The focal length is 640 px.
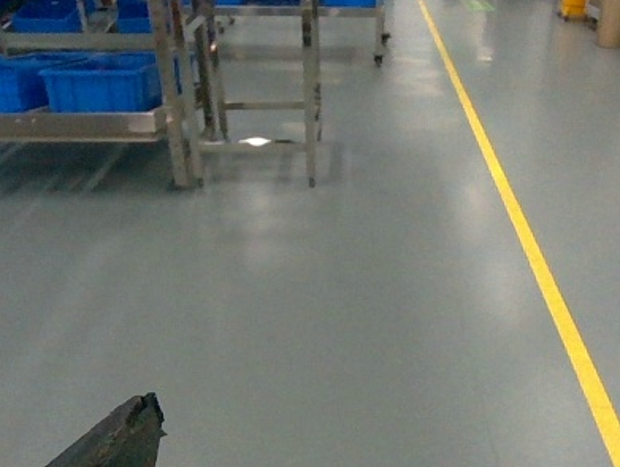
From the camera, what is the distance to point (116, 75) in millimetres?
2353

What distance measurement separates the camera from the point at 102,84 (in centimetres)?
237.1

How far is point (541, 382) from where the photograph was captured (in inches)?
60.98

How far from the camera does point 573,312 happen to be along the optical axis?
181.5 cm

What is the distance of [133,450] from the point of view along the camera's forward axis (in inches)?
3.46

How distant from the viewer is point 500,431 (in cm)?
141.0

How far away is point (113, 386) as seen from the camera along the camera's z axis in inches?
63.30

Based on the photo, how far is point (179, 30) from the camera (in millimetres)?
2409
